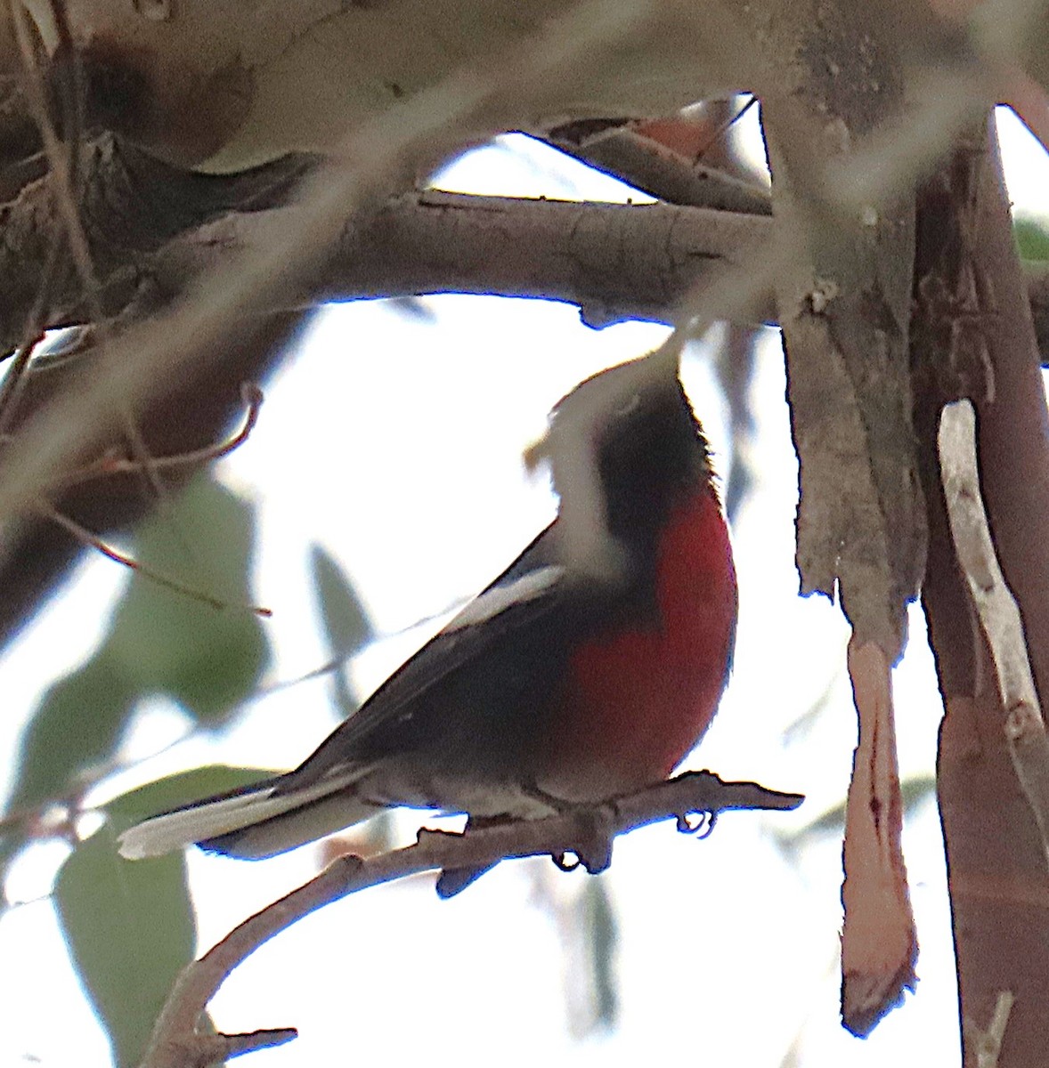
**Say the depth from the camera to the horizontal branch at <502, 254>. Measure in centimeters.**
43.2 cm.

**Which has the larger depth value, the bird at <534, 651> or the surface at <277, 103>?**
The bird at <534, 651>.

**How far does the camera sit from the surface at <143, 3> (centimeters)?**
31.2 cm.

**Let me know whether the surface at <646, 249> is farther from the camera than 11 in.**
Yes.

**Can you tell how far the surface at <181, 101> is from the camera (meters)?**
0.318 m.

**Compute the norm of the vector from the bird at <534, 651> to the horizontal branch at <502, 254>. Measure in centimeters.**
10.0 cm.

